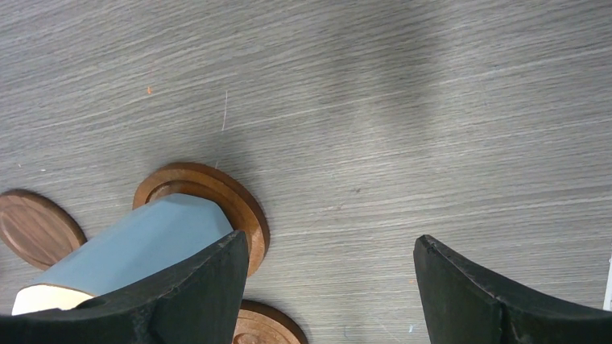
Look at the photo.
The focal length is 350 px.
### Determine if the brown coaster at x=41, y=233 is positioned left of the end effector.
yes

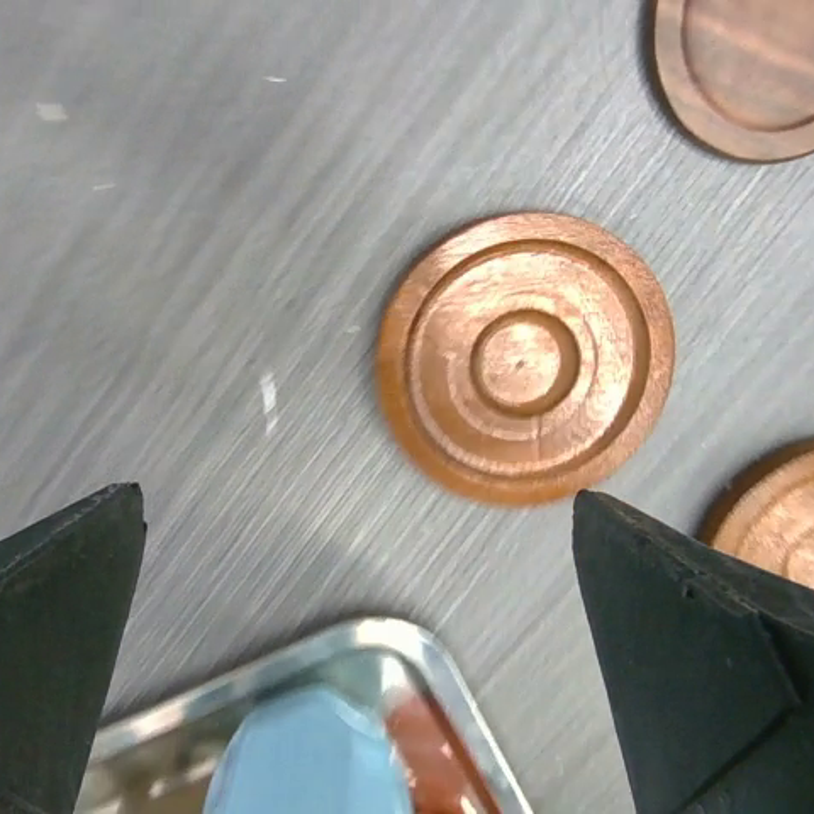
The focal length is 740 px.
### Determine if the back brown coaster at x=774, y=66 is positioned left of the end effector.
no

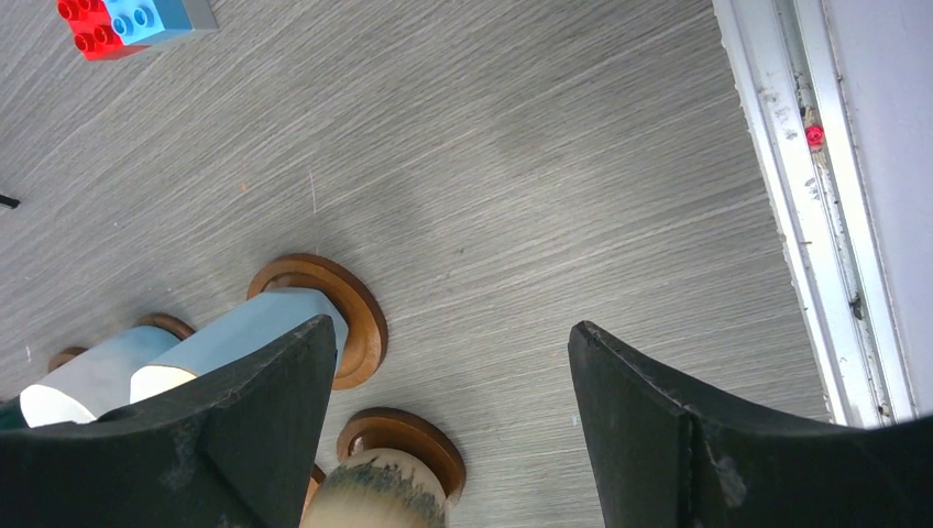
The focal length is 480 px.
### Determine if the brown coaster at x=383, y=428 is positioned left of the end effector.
yes

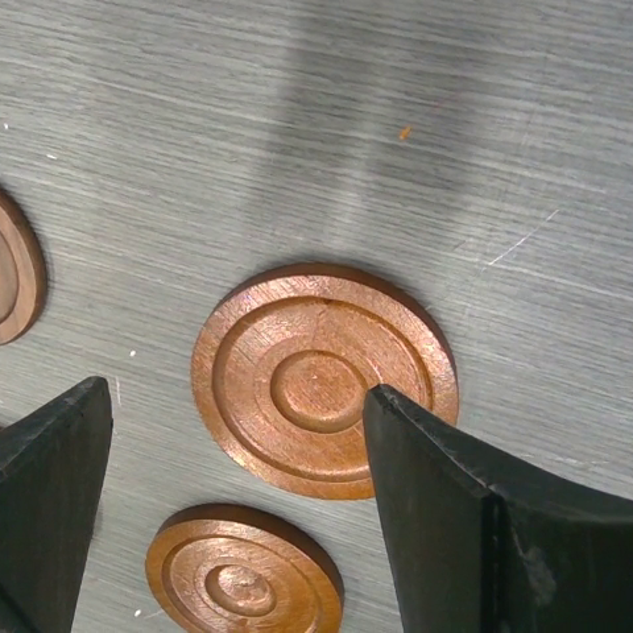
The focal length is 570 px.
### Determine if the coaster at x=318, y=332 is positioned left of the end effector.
no

